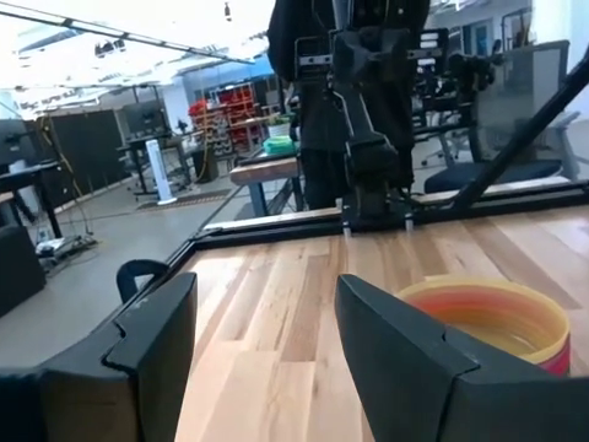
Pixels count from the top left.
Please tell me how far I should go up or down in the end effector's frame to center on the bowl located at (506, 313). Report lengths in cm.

down by 12.8 centimeters

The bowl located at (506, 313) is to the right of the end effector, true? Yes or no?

yes

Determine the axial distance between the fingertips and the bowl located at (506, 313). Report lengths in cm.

19.0 centimeters

